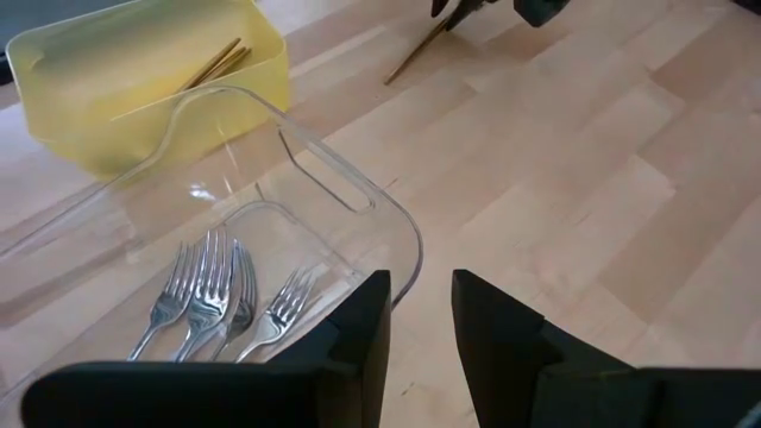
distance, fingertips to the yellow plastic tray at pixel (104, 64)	0.387m
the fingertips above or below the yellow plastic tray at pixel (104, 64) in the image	below
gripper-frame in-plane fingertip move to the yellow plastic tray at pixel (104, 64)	0.265m to the left, then 0.068m up
